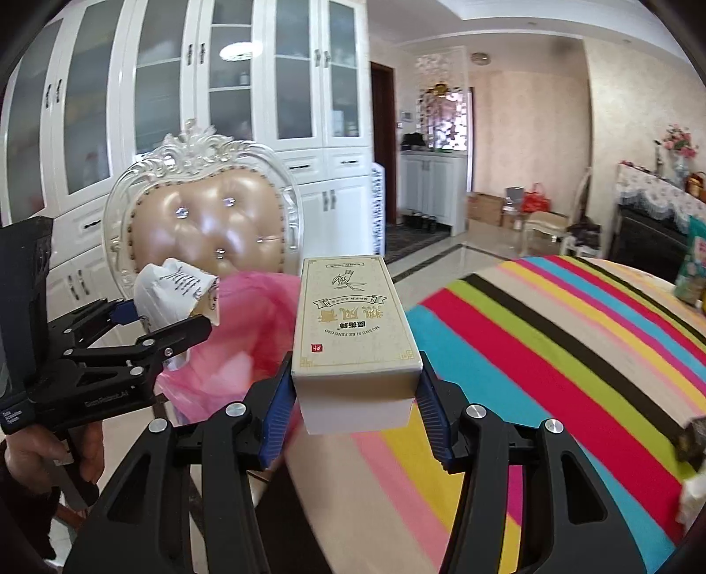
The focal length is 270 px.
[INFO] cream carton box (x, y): 353,327
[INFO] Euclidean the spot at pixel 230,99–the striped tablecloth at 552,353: 59.7 inches
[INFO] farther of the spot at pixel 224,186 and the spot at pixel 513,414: the spot at pixel 224,186
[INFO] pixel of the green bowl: not in this picture
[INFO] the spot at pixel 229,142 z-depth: 22.8 inches
